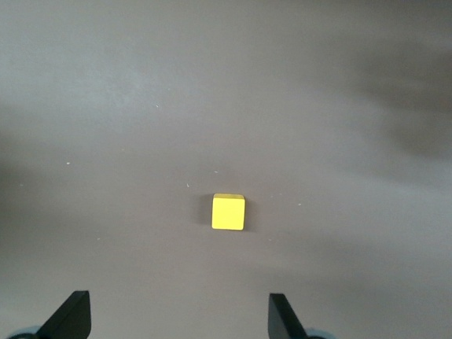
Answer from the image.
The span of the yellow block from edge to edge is 2 in.
